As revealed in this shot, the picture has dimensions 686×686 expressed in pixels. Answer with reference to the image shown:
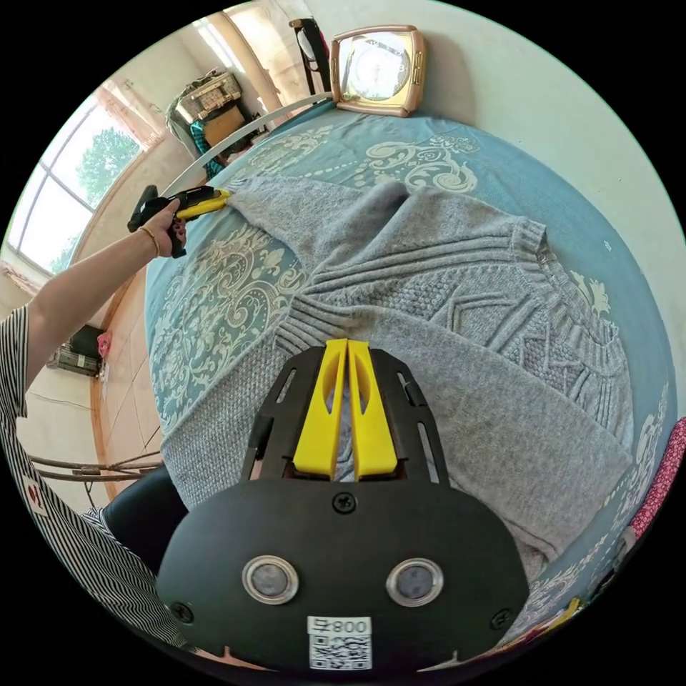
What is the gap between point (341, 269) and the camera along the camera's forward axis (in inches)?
7.68

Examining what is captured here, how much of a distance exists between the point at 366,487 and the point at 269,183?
1.585 feet

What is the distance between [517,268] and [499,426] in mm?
159

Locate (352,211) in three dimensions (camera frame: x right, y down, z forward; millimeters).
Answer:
(9, -160, 204)

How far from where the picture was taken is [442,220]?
183mm

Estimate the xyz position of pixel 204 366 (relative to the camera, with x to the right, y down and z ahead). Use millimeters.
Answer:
(-190, 25, 229)

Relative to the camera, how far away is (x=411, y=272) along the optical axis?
18.2cm

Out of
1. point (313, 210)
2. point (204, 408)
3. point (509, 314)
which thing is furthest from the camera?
point (313, 210)

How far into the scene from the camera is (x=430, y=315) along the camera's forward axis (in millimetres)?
170

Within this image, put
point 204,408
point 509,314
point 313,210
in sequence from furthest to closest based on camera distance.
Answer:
point 313,210
point 204,408
point 509,314

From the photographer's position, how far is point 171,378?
0.789 ft

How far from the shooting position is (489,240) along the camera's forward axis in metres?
0.164

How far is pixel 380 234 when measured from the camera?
7.35 inches

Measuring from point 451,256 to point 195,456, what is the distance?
37.5 centimetres

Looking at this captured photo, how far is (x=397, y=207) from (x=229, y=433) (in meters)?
0.316

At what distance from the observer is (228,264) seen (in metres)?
0.269

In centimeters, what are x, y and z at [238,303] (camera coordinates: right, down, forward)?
(-14.3, -6.0, 24.1)

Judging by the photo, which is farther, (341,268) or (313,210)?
(313,210)

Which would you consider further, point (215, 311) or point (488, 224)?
point (215, 311)

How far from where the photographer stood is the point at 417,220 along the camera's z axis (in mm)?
183

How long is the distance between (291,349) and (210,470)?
184 mm

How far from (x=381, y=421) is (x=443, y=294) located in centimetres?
14.6

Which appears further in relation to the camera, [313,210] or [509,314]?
[313,210]
